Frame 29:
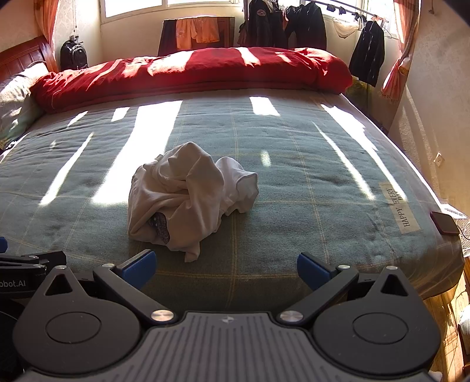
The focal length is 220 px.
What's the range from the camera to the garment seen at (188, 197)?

32.5 cm

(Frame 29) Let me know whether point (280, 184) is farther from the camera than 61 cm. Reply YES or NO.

NO

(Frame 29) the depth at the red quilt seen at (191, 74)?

83.1 cm

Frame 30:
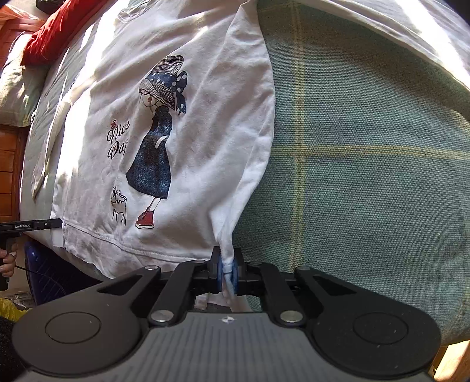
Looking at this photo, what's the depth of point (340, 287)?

7.0 cm

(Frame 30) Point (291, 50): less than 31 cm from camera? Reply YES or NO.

YES

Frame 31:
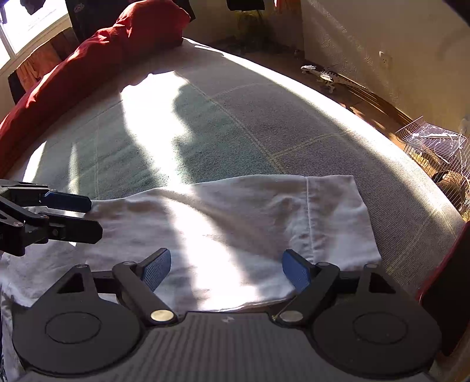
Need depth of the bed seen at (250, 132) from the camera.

23.2 cm

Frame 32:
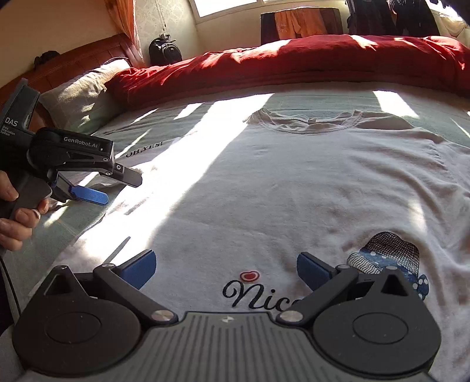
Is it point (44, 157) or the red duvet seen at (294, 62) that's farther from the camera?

The red duvet seen at (294, 62)

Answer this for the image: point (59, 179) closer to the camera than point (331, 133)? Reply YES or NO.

YES

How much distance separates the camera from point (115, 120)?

96.6 cm

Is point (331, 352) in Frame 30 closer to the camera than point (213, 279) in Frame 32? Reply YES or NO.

YES

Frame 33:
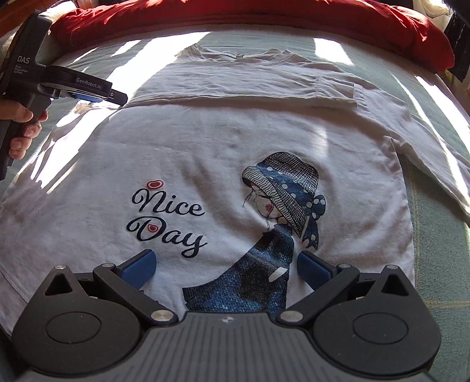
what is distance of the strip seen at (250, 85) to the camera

24.5 cm

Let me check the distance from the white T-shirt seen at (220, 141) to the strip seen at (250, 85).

10.6 cm

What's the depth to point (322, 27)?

45.1 cm

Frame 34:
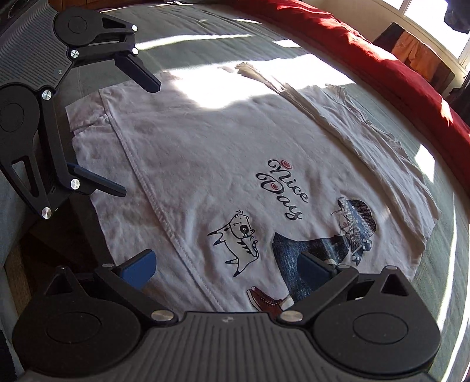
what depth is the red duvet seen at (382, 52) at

54.8 cm

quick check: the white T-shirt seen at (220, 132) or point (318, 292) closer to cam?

Point (318, 292)

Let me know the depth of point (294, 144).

27.1 cm

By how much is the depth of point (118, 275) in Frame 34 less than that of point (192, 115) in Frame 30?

9.0 cm

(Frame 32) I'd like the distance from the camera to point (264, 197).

21.7 cm

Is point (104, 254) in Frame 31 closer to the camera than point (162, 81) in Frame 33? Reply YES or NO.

YES

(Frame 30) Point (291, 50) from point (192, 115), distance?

10.1 cm

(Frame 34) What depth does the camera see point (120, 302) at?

6.5 cm

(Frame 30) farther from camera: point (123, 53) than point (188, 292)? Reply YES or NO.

YES

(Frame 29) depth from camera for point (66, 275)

6.8 cm

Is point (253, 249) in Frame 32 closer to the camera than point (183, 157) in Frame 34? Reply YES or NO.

YES

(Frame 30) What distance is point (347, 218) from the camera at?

12.4 cm

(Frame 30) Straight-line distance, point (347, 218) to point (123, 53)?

36.5 cm

